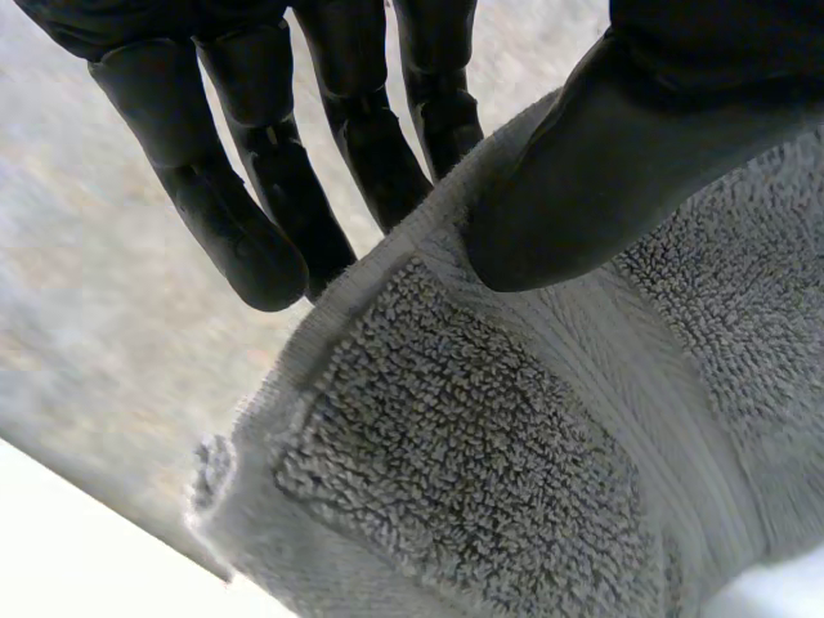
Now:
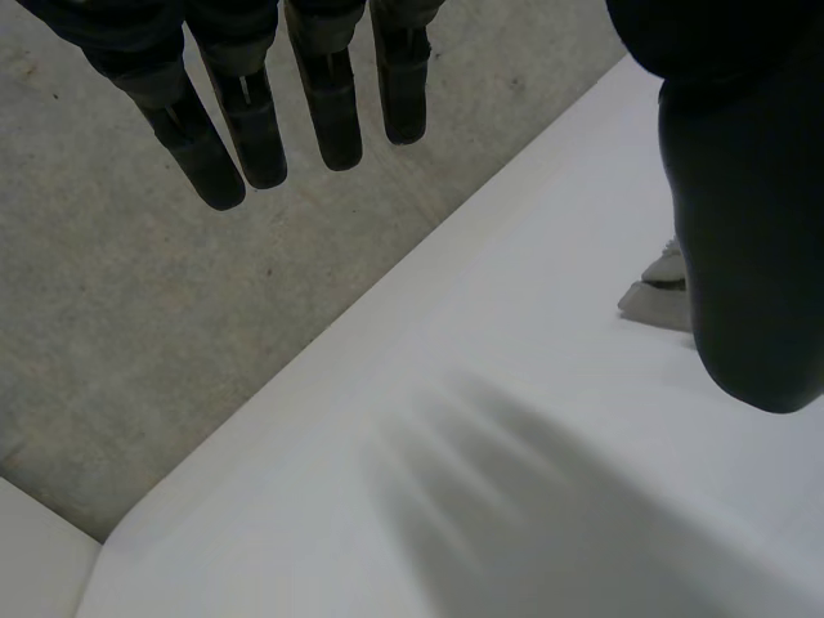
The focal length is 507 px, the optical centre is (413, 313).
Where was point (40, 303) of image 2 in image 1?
[160, 374]
